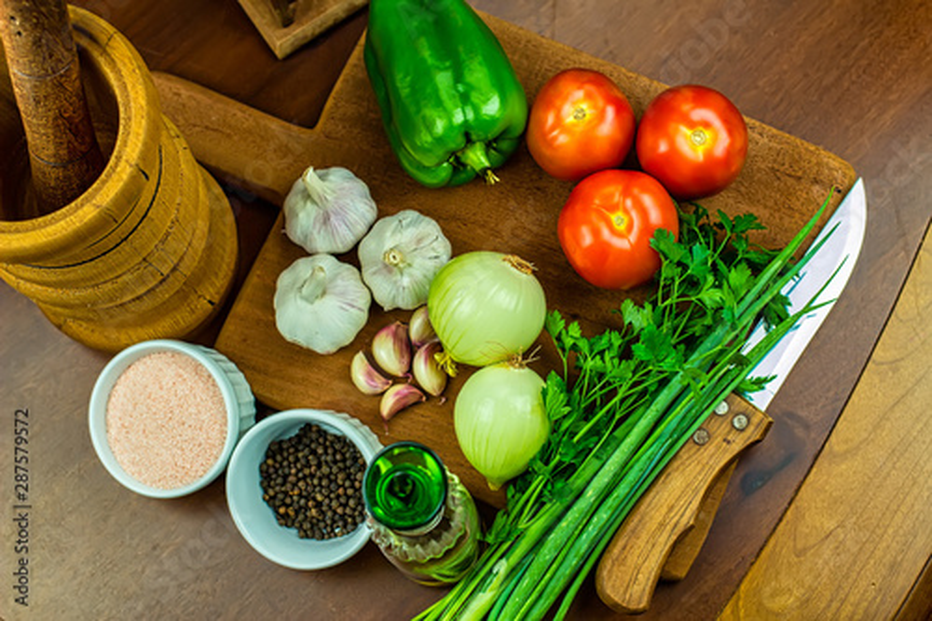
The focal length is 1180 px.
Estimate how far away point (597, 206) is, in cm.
64.9
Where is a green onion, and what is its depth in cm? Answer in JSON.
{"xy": [629, 413], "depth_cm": 66.1}
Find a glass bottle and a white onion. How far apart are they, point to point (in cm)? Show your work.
Glass bottle: pixel (420, 515), depth ≈ 57.1 cm
White onion: pixel (502, 420), depth ≈ 64.2 cm
Offset in the image plane ≈ 5.8 cm
Depth offset = 64.2 - 57.1 = 7.1 cm
Distance = sqrt(offset in the image plane^2 + depth offset^2) = sqrt(5.8^2 + 7.1^2) = 9.2 cm
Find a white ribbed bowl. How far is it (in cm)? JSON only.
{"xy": [222, 379], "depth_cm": 66.4}
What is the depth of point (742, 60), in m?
0.759
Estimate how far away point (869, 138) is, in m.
0.744
